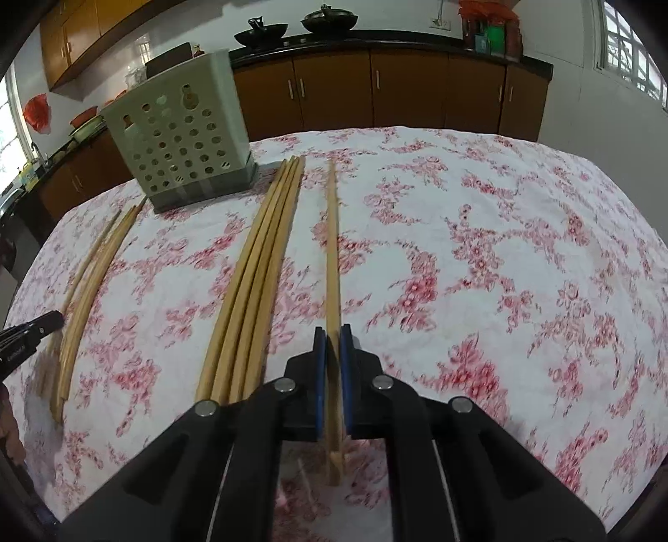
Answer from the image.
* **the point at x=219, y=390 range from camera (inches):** 4.4
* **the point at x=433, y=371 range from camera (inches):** 4.5
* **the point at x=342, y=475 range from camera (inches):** 3.5
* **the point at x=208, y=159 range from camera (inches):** 8.2
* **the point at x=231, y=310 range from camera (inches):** 5.7
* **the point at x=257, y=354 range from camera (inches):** 4.9
